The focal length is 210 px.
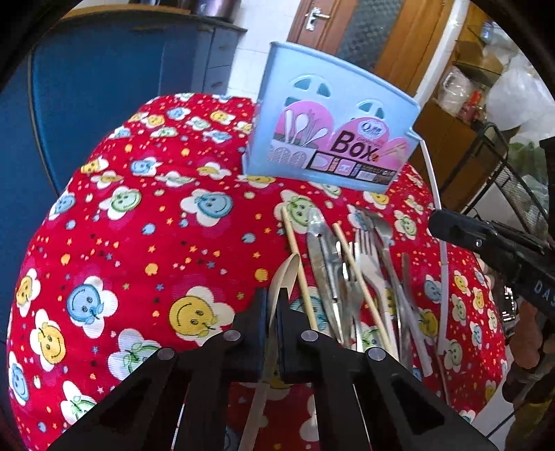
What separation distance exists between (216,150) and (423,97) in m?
1.454

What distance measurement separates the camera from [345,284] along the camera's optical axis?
0.494 feet

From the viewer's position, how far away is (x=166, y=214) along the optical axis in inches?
5.70

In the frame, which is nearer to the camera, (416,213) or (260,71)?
(416,213)

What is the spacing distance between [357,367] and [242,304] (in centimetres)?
8.2

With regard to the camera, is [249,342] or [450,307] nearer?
[249,342]

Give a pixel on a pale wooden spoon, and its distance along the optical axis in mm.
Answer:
(283, 278), 125 mm

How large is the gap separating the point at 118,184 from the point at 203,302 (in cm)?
13.6

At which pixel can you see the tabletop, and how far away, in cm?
[139, 243], 12.6 cm

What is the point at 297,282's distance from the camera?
14.3 cm

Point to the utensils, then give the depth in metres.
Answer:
[350, 271], 0.159 metres

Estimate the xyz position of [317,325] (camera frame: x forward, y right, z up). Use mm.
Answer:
(125, 26, -63)

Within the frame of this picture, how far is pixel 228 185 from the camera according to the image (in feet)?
0.590

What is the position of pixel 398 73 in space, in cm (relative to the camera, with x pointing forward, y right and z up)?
(93.5, 76.0, 96.9)

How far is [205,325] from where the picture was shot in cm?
10.7

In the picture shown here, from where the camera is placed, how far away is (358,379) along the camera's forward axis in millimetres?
59

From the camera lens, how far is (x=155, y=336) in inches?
3.67

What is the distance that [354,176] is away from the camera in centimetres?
22.6

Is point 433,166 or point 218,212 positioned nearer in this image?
point 218,212

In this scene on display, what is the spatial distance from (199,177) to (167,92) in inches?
27.36
